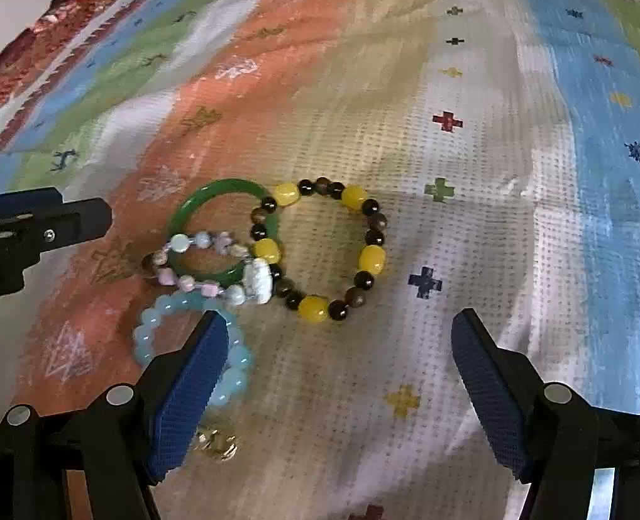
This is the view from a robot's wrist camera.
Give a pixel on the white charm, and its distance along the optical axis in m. (x=260, y=281), 0.190 m
